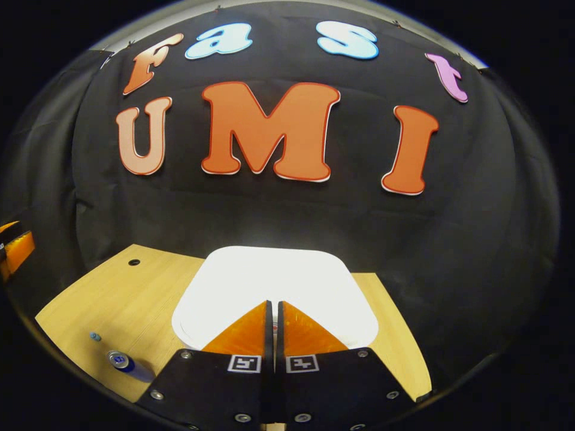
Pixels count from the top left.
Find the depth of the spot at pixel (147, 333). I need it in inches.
Around 11.5 in.
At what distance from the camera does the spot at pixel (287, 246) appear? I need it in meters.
The spot at pixel (287, 246) sits about 0.586 m away.
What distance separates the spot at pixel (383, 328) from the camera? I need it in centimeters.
The camera is 38.7 cm from the spot at pixel (383, 328).
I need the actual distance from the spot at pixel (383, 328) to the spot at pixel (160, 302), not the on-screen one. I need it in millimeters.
It comes to 636 mm.
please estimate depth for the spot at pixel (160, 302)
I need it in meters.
0.409 m from the camera.
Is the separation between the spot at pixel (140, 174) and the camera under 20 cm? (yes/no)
No.
